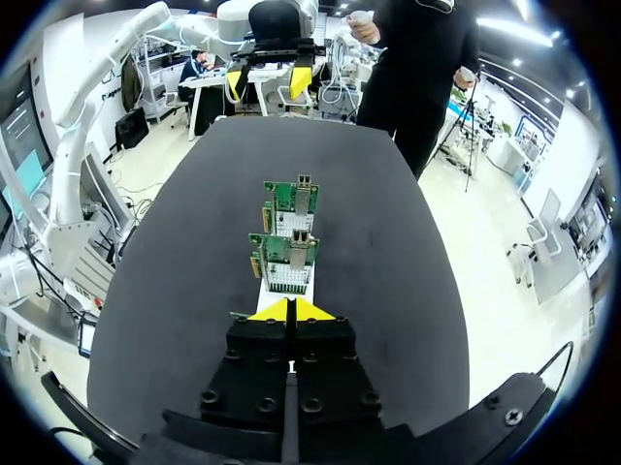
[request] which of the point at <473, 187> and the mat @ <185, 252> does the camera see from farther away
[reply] the point at <473, 187>
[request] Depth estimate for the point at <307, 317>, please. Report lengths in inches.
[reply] ~3.9 in
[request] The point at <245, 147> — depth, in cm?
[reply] ~54.6 cm
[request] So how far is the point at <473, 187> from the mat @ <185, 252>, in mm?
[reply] ~3018 mm
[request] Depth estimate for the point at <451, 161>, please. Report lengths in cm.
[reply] ~226.8 cm
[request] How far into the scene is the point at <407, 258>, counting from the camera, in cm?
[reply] ~34.0 cm
